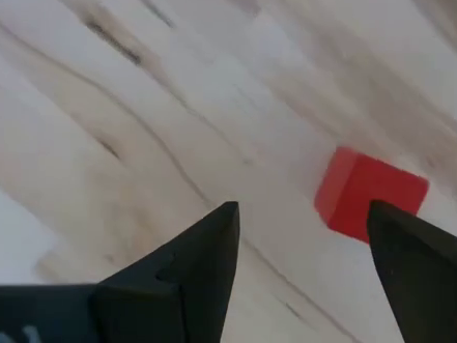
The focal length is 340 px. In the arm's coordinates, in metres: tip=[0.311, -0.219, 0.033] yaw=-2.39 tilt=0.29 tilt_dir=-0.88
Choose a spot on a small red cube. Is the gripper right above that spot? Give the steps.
Small red cube: at (363, 180)
Where the gripper would land: (297, 196)
Error right in the image ~ 0.020 m
Error up in the image ~ 0.010 m
Image right, in the arm's axes = (cos(yaw), sin(yaw)) = (cos(-2.39), sin(-2.39)) = (-0.731, -0.683)
Image up, in the arm's axes = (-sin(yaw), cos(yaw)) = (0.683, -0.731)
Move = error right * image right + error up * image up = 0.020 * (-0.731, -0.683) + 0.010 * (0.683, -0.731) = (-0.008, -0.021) m
Goal = tip + move = (0.311, -0.219) + (-0.008, -0.021) = (0.303, -0.240) m
Length of the move = sqrt((-0.008)**2 + (-0.021)**2) = 0.022 m
Lined up (within 0.02 m)? 0.022 >= 0.02, so no
